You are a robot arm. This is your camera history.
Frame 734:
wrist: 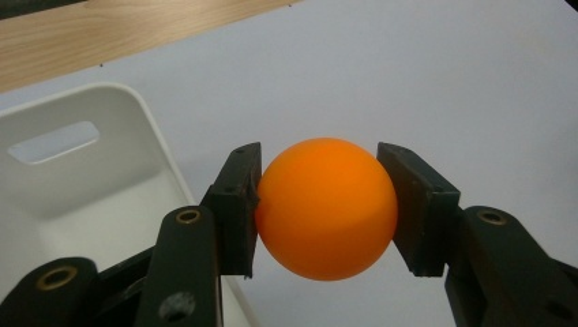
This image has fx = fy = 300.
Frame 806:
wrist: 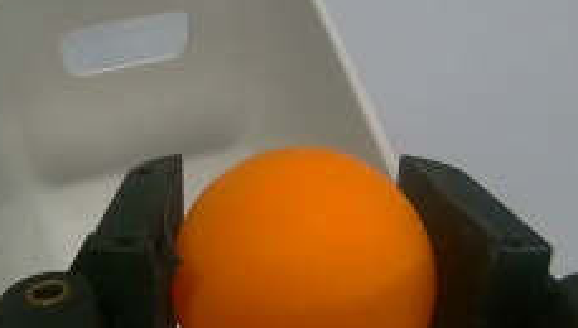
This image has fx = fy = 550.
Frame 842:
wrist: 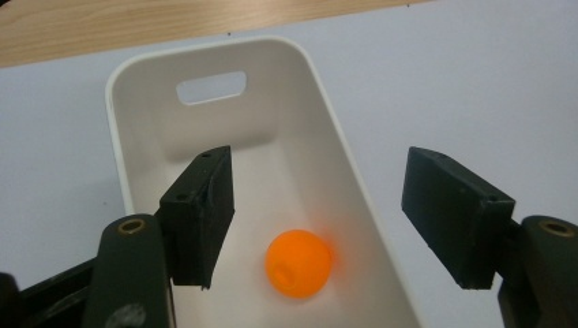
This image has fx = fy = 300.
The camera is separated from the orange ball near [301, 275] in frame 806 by 0.080 metres.
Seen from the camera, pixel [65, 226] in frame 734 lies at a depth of 0.202 metres.
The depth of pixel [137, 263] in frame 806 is 0.075 metres.
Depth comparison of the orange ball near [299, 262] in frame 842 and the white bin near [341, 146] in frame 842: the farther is the orange ball.
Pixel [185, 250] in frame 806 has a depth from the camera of 0.088 metres.
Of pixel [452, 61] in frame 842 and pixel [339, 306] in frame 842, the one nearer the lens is pixel [339, 306] in frame 842.
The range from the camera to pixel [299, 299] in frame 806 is 0.080 metres.
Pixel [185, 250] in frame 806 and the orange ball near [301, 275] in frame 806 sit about 0.020 metres from each other.
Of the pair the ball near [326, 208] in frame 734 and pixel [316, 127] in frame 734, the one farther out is pixel [316, 127] in frame 734.
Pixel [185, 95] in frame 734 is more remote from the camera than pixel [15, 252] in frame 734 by 0.101 metres.
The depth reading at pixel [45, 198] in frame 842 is 0.209 metres.
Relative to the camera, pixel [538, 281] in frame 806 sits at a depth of 0.079 metres.
